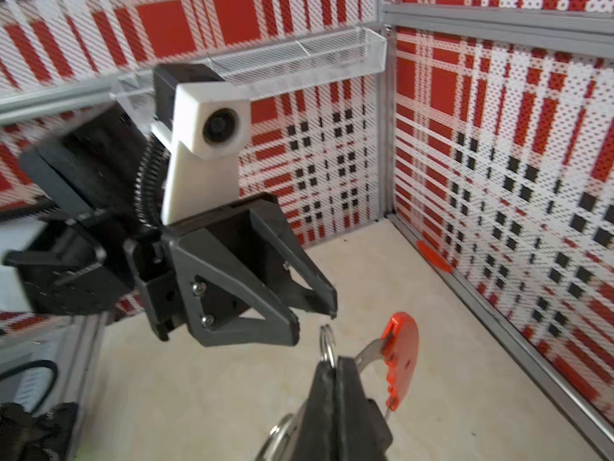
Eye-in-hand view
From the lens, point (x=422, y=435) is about 435 millimetres away.
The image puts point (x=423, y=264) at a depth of 663 millimetres.
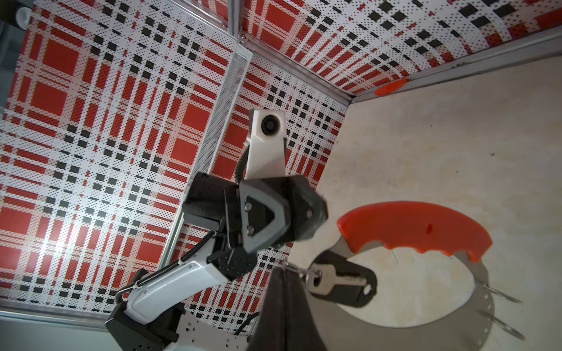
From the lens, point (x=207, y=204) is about 260 millimetres away.
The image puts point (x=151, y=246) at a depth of 705 millimetres.
